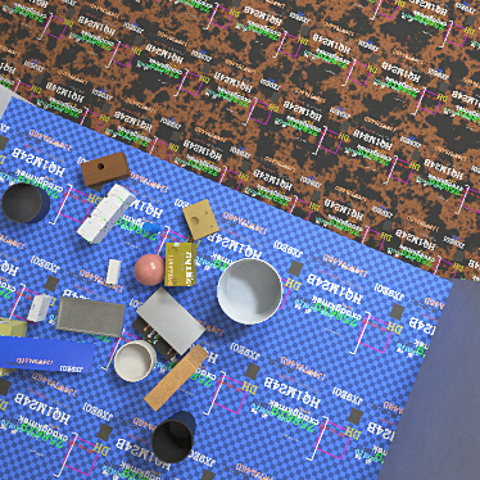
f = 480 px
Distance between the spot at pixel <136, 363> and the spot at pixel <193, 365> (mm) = 205
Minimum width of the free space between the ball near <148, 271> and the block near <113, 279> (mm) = 45
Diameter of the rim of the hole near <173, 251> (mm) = 21
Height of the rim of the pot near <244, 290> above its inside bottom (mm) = 99
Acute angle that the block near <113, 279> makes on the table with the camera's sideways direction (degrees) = 82
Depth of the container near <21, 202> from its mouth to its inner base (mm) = 36
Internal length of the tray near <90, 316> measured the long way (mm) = 139
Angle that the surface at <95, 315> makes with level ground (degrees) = 0
